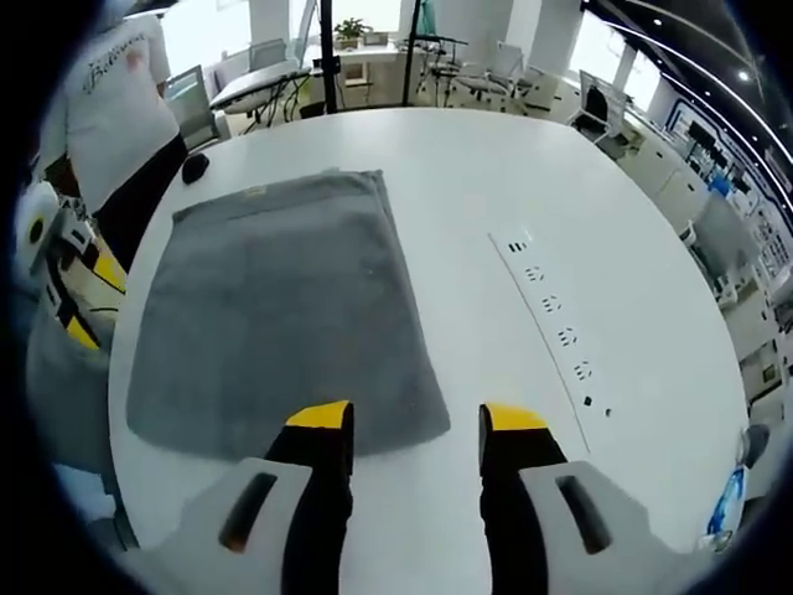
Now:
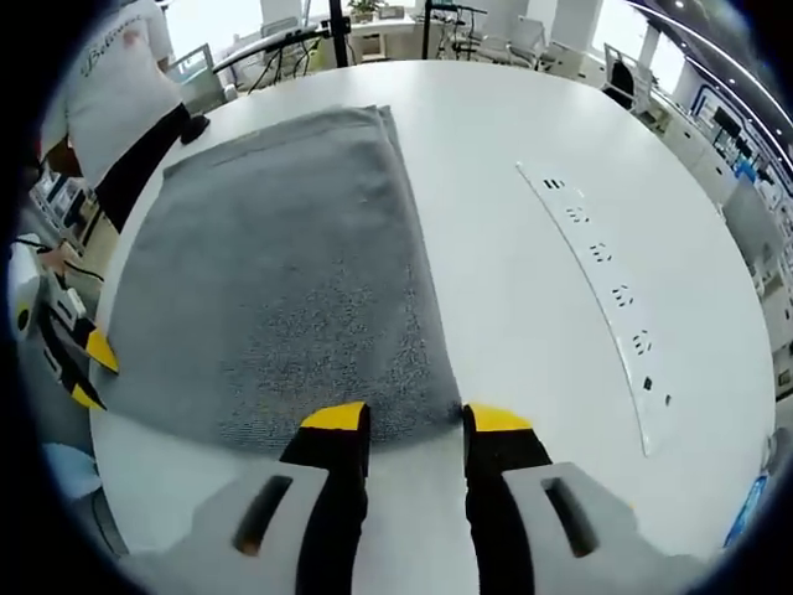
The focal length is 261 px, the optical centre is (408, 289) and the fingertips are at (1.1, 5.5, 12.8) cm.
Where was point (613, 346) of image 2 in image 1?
[557, 374]
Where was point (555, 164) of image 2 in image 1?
[523, 221]
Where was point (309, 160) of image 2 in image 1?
[316, 227]
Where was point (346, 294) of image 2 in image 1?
[351, 350]
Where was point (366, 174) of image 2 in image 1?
[365, 244]
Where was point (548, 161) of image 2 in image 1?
[516, 220]
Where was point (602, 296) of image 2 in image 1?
[549, 338]
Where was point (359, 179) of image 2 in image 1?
[361, 250]
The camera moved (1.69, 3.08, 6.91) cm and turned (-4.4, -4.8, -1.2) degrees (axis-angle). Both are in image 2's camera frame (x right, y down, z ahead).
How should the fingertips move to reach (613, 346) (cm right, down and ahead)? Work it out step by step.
Same point in image 1: (557, 374)
Lens distortion: too large to triangulate
Depth by eye ≈ 13.9 cm
Right of the camera ≈ 14.6 cm
Down from the camera ≈ 4.1 cm
From the fingertips = (right, down, depth) - fingertips = (14.6, 4.1, 13.9) - (1.1, 5.5, 12.8) = (13.5, -1.4, 1.1) cm
Between the fingers? no
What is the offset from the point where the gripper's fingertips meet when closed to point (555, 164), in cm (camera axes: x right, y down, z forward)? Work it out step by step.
Same point in image 1: (523, 221)
Lens distortion: too large to triangulate
Depth by eye ≈ 23.0 cm
Right of the camera ≈ 16.2 cm
Down from the camera ≈ -13.8 cm
From the fingertips = (right, down, depth) - fingertips = (16.2, -13.8, 23.0) - (1.1, 5.5, 12.8) = (15.1, -19.3, 10.2) cm
Between the fingers? no
